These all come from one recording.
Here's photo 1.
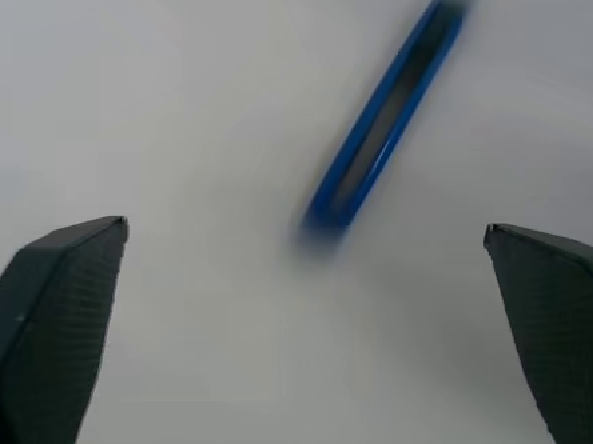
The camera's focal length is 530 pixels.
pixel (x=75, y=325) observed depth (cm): 7.4
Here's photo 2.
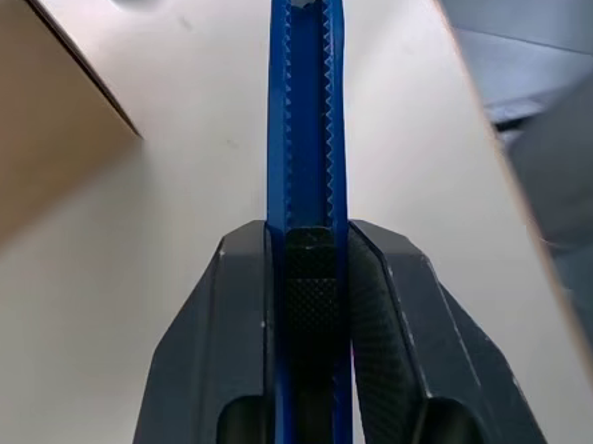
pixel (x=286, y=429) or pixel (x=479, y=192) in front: pixel (x=286, y=429)
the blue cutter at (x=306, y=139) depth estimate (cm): 9.7
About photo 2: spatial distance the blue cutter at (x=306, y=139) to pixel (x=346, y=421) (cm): 4.9
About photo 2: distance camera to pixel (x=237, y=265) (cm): 7.5
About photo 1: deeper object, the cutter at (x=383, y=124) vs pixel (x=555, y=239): cutter at (x=383, y=124)
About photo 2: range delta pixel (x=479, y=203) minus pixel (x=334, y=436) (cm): 7.2
